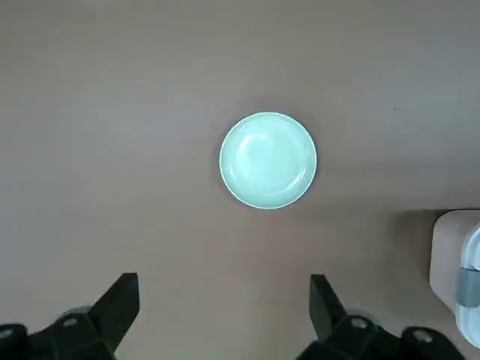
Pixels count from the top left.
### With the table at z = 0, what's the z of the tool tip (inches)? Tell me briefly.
The fingertips are 18.8 inches off the table.

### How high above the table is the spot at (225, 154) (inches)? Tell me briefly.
The spot at (225, 154) is 0.6 inches above the table.

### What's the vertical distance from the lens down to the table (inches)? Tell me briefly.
The camera is 24.6 inches above the table.

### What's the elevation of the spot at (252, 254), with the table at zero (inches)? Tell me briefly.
Measured up from the table, the spot at (252, 254) is at 0.0 inches.

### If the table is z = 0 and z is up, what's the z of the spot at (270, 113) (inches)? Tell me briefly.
The spot at (270, 113) is 0.9 inches above the table.

